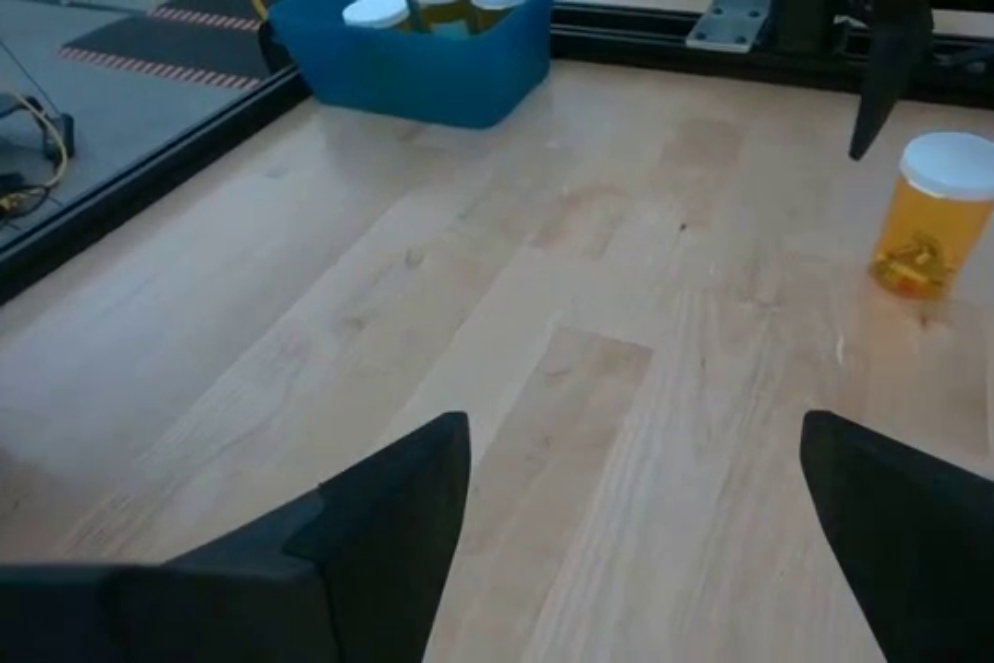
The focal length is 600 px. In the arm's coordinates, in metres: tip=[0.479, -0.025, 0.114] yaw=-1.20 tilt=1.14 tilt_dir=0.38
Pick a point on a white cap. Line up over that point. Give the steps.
White cap: at (958, 164)
Going straight down, the gripper lands at: (627, 653)
Error right in the picture: about 0.147 m
Error up in the picture: about 0.167 m
Picture right, in the arm's axes = (cos(yaw), sin(yaw)) = (cos(-1.20), sin(-1.20)) = (0.362, -0.932)
Picture up, in the arm's axes = (-sin(yaw), cos(yaw)) = (0.932, 0.362)
Move = error right * picture right + error up * picture up = 0.147 * (0.362, -0.932) + 0.167 * (0.932, 0.362) = (0.209, -0.077) m
Target = tip + move = (0.479, -0.025) + (0.209, -0.077) = (0.688, -0.102) m
Distance to move = sqrt(0.209^2 + (-0.077)^2) = 0.223 m
Lined up already (within 0.02 m)? 0.223 >= 0.02, so no
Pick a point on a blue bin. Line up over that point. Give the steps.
Blue bin: at (422, 76)
Going straight down, the gripper lands at: (627, 653)
Error right in the picture: about -0.125 m
Error up in the picture: about 0.352 m
Picture right, in the arm's axes = (cos(yaw), sin(yaw)) = (cos(-1.20), sin(-1.20)) = (0.362, -0.932)
Picture up, in the arm's axes = (-sin(yaw), cos(yaw)) = (0.932, 0.362)
Move = error right * picture right + error up * picture up = -0.125 * (0.362, -0.932) + 0.352 * (0.932, 0.362) = (0.283, 0.244) m
Target = tip + move = (0.479, -0.025) + (0.283, 0.244) = (0.762, 0.219) m
Distance to move = sqrt(0.283^2 + 0.244^2) = 0.374 m
Lined up already (within 0.02 m)? 0.374 >= 0.02, so no
